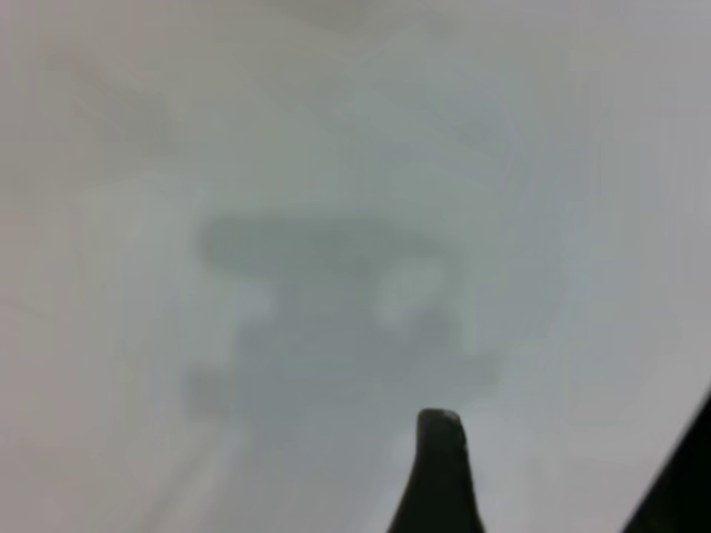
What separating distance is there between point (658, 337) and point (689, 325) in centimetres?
2.1

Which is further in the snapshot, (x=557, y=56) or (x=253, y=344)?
(x=557, y=56)

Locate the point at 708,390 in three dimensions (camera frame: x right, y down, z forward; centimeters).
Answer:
(20.3, 6.7, 38.5)

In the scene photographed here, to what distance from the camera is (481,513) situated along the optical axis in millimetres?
357

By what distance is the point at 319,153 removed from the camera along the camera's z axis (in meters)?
0.329

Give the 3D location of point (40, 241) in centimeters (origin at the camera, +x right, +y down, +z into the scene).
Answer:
(-13.7, -1.4, 30.2)

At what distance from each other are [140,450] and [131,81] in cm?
16.9

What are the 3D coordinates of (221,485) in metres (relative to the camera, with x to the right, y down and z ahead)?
(-0.061, 0.102, 0.324)

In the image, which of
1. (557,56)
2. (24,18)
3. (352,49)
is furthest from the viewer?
(557,56)

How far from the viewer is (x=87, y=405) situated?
309 millimetres

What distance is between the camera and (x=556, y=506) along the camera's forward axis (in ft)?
1.202

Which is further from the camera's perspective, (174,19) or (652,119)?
(652,119)

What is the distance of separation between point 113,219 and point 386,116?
139 millimetres

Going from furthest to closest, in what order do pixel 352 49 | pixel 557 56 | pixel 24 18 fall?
pixel 557 56 → pixel 352 49 → pixel 24 18

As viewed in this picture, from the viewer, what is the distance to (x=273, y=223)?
32.5 centimetres

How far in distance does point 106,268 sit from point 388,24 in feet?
0.588

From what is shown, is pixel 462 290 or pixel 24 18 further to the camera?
pixel 462 290

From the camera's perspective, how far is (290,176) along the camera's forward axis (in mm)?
326

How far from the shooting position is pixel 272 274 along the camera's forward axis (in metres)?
0.326

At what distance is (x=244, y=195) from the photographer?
1.055 feet

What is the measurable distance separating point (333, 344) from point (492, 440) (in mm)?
100

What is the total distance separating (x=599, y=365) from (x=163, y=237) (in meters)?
0.237

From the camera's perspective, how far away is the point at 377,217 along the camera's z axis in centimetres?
33.7
